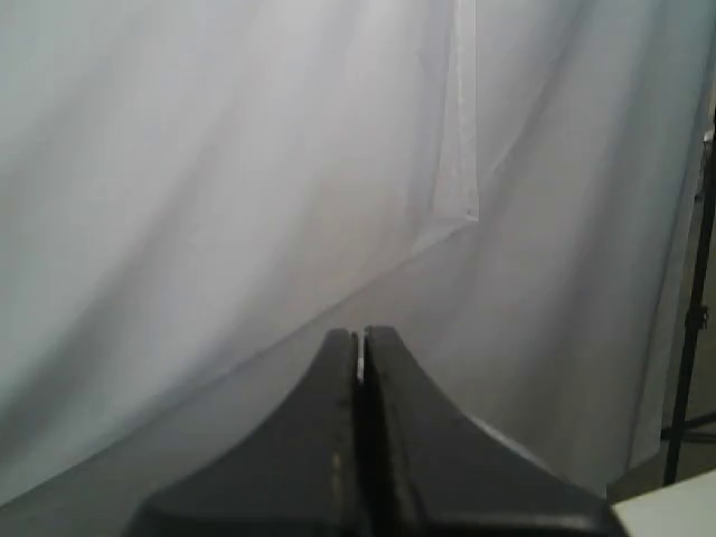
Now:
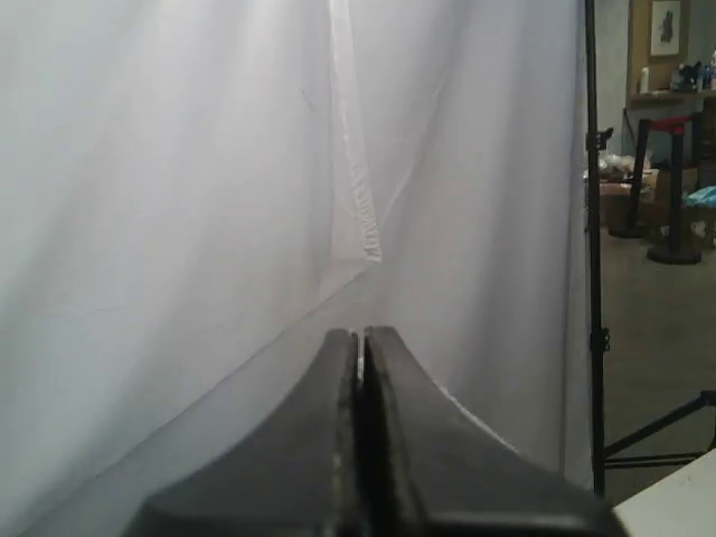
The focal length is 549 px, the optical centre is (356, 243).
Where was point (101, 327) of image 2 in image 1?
[221, 257]
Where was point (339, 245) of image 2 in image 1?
[438, 203]
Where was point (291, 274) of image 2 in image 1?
[390, 227]
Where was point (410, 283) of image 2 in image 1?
[503, 246]
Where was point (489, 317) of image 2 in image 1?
[580, 287]
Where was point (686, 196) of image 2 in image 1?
out of view
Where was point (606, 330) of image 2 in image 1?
[706, 309]
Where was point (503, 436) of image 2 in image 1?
[578, 403]
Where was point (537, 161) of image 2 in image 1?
[656, 132]
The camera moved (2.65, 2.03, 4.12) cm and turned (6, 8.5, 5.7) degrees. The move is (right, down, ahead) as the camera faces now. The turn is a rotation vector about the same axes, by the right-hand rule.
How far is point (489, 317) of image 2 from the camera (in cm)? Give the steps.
Same point in image 1: (580, 287)
Lens distortion: small
Corrected for the turn = (580, 287) rotated by (-6, -8.5, -5.7) degrees = (498, 324)
Disparity in x = 498 − 489 = 9 px, too small to triangulate
Depth by eye ≈ 111.6 cm
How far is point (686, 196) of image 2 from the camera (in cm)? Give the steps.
Same point in image 1: out of view, so can't triangulate
Depth by eye ≈ 371.9 cm
